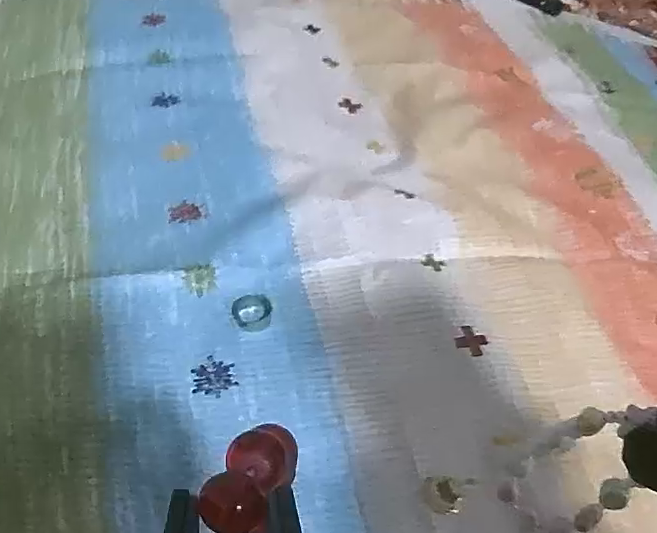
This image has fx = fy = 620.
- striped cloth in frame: Yes.
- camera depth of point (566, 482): 29.5 cm.
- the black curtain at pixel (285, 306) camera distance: Not in frame.
